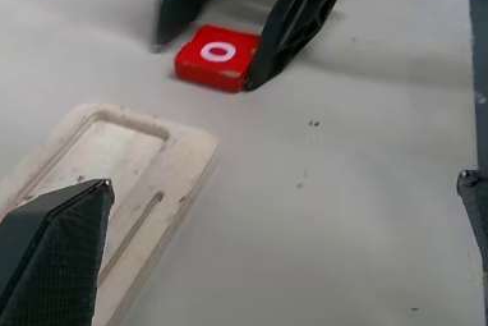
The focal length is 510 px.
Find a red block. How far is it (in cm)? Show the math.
Pixel: (215, 59)
Edges: (184, 48), (249, 65)
Span in pixels = sqrt((249 - 184)**2 + (65 - 48)**2) = 67 px
Real span ~ 3.0 cm
Depth = focal length * real span / span in pixels = 510 * 3.0 / 67 = 22.8 cm
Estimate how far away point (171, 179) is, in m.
0.174
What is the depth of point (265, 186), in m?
0.178
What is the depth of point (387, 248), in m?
0.160
